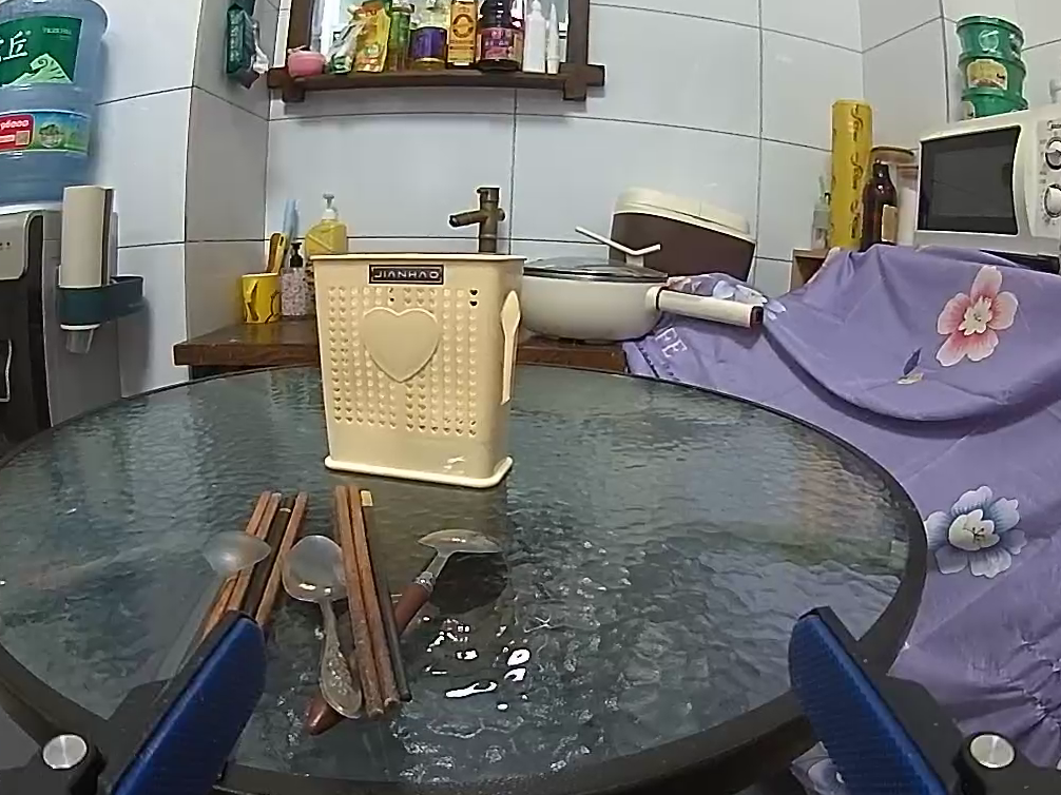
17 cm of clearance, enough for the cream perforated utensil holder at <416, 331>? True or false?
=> True
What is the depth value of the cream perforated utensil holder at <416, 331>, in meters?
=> Around 0.421 m
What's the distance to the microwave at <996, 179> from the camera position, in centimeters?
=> Around 81.0 cm
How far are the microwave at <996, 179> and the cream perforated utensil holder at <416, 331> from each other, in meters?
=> Around 1.000 m
